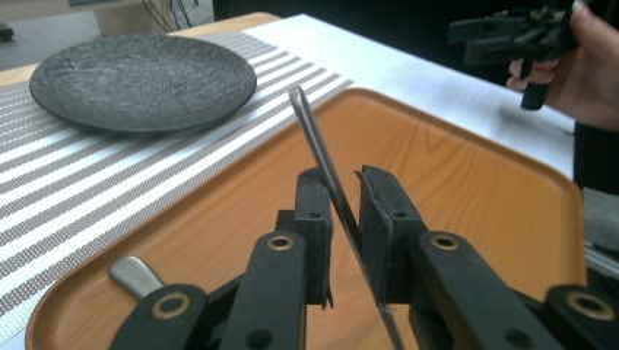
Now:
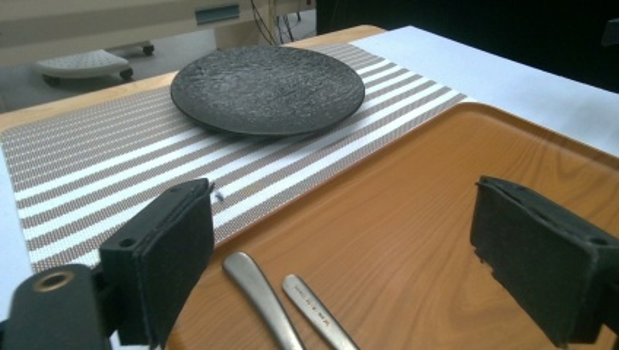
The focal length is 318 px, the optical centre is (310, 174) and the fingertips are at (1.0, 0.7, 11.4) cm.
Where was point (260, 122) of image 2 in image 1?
[147, 117]
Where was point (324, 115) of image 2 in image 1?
[216, 107]
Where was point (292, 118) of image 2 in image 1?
[182, 112]
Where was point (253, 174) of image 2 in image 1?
[142, 172]
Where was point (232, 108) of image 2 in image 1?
[113, 104]
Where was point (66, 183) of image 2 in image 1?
out of view
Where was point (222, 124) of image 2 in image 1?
[101, 123]
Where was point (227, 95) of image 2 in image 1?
[105, 90]
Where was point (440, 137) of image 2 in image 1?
[329, 122]
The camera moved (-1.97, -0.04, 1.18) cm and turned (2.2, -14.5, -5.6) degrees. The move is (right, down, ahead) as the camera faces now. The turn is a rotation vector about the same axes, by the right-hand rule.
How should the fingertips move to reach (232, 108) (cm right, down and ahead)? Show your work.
Same point in image 1: (113, 104)
Lens distortion: small, but there's too little parallax to triangulate reliably
Depth ≈ 32.2 cm
Right of the camera = (x − centre x) × depth / focal length = (232 − 310) × 32.2 / 318 = -7.9 cm
Down from the camera = (y − centre y) × depth / focal length = (108 − 174) × 32.2 / 318 = -6.7 cm
From the fingertips = (right, down, depth) − fingertips = (-7.9, -6.7, 32.2) − (1.0, 0.7, 11.4) = (-8.9, -7.4, 20.8) cm
Would the fingertips close on that exact spot? no
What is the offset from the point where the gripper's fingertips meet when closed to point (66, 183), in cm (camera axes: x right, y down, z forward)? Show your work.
Same point in image 1: out of view, so can't triangulate
Depth ≈ 24.8 cm
Right of the camera ≈ -19.3 cm
Down from the camera ≈ 0.7 cm
From the fingertips = (right, down, depth) − fingertips = (-19.3, 0.7, 24.8) − (1.0, 0.7, 11.4) = (-20.3, 0.0, 13.4) cm
Would the fingertips close on that exact spot? no
